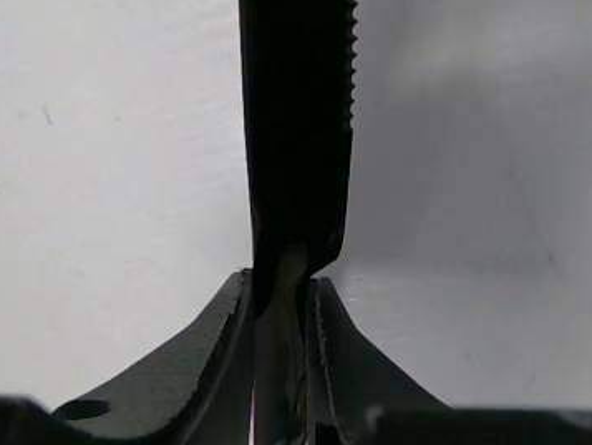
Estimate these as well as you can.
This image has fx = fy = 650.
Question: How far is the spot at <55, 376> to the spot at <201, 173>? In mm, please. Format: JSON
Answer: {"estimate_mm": 94}

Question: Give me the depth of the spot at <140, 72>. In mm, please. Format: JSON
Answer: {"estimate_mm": 164}

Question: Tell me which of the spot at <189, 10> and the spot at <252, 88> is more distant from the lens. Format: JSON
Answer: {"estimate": "spot at <189, 10>"}

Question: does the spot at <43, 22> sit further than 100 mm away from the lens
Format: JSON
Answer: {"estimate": true}

